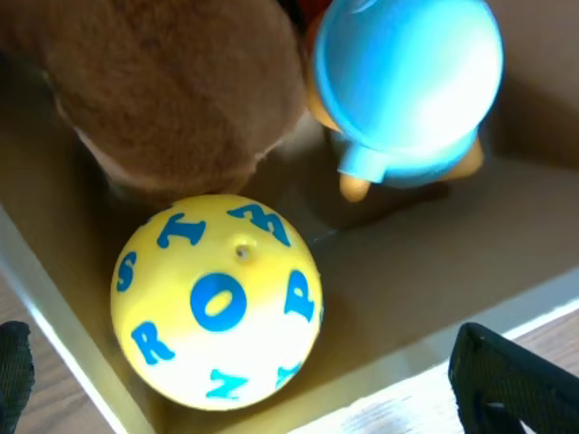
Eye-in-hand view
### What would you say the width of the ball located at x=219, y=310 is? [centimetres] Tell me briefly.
Best guess: 5.7 centimetres.

